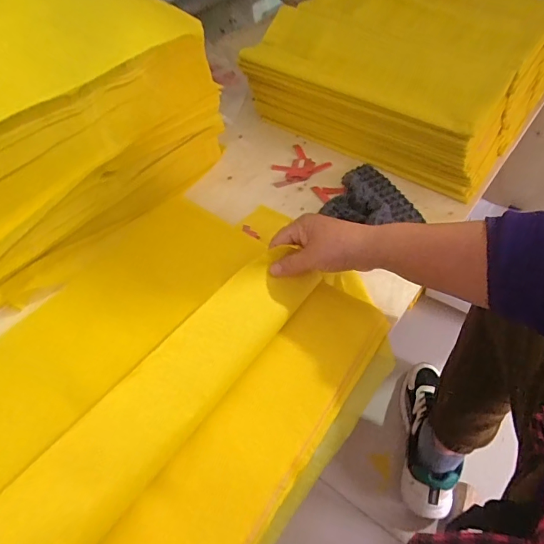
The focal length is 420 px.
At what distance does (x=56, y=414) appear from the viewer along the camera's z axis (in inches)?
16.83

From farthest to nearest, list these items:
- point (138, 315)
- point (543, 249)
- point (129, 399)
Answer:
point (138, 315), point (129, 399), point (543, 249)

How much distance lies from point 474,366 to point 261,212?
1.293 ft

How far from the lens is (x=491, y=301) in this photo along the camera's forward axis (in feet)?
1.15

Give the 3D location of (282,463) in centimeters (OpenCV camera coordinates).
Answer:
(1.2, 16.7, 37.6)

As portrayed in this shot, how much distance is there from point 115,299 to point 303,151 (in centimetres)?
34.9

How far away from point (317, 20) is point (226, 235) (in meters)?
0.38

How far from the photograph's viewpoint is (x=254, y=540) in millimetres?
352

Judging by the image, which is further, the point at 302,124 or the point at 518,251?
the point at 302,124

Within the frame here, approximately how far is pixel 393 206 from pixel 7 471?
494mm

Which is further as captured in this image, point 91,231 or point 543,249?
point 91,231

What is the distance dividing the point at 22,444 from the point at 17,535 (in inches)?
4.28

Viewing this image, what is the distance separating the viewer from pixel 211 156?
2.056ft

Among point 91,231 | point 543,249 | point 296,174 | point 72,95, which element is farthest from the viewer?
point 296,174

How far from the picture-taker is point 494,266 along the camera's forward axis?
13.36 inches

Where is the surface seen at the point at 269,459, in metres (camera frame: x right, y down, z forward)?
(0.001, 0.164, 0.378)

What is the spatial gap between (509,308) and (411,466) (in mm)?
431

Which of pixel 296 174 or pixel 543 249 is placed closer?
pixel 543 249

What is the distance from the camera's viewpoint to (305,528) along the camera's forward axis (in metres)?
0.72

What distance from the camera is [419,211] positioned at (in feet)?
1.83

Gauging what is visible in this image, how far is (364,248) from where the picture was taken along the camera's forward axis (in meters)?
0.40

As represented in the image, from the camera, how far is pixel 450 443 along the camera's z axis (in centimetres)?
62.5

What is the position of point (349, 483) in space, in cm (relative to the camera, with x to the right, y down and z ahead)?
(14.1, 37.1, 74.4)
